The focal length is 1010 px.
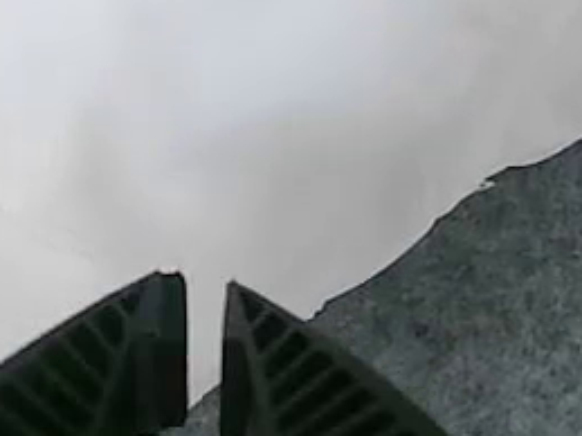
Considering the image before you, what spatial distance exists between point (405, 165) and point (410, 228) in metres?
0.014

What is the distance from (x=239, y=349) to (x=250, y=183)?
0.091 metres

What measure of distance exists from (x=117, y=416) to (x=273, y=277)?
10.5 cm

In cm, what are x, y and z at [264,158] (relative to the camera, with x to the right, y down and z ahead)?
(-0.6, -1.2, 20.8)

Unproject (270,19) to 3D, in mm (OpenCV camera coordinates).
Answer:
(-4, -40, 201)

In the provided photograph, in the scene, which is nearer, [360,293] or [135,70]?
[135,70]

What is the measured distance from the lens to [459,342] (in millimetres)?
234

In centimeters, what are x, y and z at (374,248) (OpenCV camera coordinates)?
(1.8, 0.6, 22.1)

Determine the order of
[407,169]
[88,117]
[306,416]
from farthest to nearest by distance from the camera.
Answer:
1. [407,169]
2. [88,117]
3. [306,416]

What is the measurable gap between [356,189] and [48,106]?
0.220ft

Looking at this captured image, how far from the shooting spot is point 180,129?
0.201m

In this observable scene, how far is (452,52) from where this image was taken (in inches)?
8.45

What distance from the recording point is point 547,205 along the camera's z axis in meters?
0.231

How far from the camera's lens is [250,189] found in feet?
0.685

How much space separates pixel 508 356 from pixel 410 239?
39 millimetres

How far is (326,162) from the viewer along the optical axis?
21.2cm

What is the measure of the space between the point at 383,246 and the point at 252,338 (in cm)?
10.3

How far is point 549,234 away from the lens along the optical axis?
0.234 m

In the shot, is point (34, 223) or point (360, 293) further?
point (360, 293)

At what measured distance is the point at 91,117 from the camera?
0.195m

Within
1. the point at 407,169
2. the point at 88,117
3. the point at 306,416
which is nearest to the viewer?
the point at 306,416

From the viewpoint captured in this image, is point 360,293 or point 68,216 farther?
point 360,293

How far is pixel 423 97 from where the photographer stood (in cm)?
21.5
